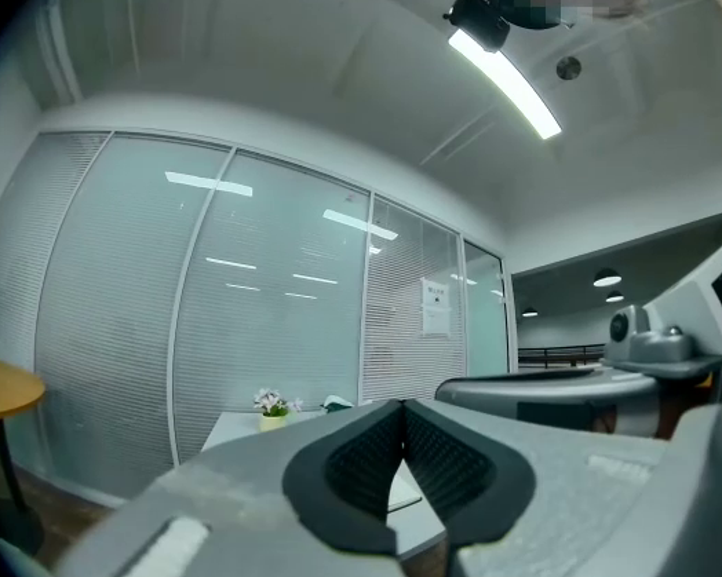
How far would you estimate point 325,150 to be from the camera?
1.455 m

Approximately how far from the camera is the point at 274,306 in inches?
44.41

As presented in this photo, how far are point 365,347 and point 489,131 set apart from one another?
8.193 ft

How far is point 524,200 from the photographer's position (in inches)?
82.49

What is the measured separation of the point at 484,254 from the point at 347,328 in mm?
1844

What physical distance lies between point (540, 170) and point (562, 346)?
12.943 ft

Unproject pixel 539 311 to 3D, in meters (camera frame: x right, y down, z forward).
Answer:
(4.201, 0.543, 3.846)

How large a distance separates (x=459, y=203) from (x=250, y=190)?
1986mm

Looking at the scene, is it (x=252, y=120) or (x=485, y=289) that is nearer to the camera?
(x=252, y=120)

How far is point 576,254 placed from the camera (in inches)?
58.59

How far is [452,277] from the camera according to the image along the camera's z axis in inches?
69.54

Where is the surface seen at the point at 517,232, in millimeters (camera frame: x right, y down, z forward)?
(1978, -753, 2174)

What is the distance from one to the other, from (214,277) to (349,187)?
1.081 metres

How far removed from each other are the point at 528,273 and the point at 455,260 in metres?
1.173

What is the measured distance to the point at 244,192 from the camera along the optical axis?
1165 mm

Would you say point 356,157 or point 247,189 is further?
point 356,157

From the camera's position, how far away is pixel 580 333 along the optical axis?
2.969 metres

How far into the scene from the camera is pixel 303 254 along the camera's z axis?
1255 millimetres

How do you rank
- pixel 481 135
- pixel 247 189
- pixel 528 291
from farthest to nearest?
pixel 528 291 > pixel 481 135 > pixel 247 189

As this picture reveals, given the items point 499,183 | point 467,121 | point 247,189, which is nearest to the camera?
point 247,189

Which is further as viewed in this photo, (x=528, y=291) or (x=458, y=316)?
(x=528, y=291)

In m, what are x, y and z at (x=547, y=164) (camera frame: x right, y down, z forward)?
(2.258, -1.605, 1.755)

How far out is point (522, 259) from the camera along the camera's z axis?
208.3 cm
